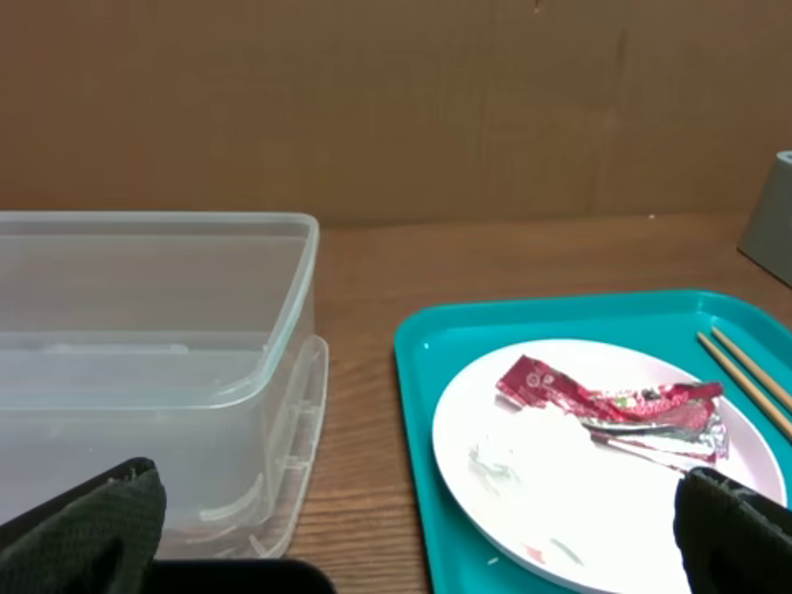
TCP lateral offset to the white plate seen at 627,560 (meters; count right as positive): 0.099
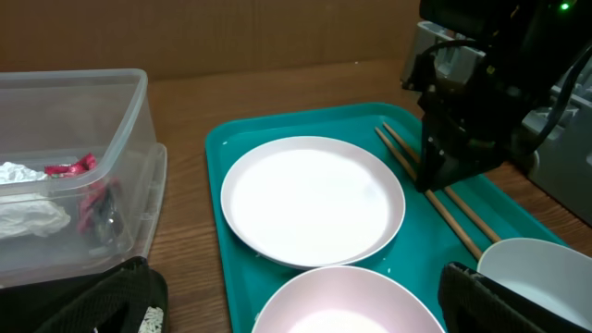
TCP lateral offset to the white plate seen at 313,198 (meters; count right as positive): 0.018
